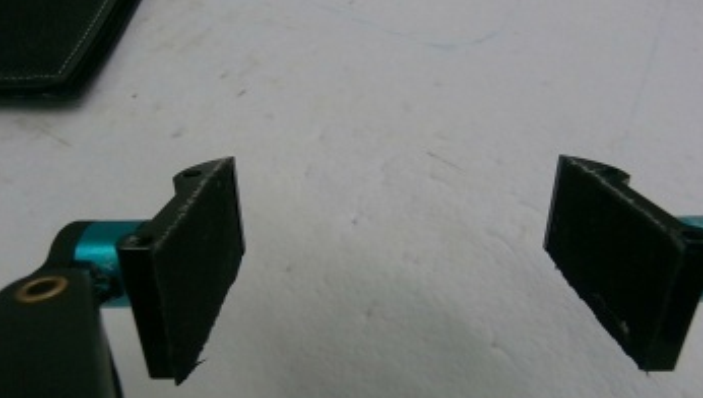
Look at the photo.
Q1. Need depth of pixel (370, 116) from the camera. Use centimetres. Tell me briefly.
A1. Relative to the camera, pixel (370, 116) sits at a depth of 18.1 centimetres.

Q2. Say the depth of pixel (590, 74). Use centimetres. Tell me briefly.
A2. Pixel (590, 74) lies at roughly 20.0 centimetres from the camera.

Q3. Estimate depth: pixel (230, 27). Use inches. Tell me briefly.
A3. The range from the camera to pixel (230, 27) is 8.5 inches.

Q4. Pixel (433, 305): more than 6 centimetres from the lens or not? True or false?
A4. true

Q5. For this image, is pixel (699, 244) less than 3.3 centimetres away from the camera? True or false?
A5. false

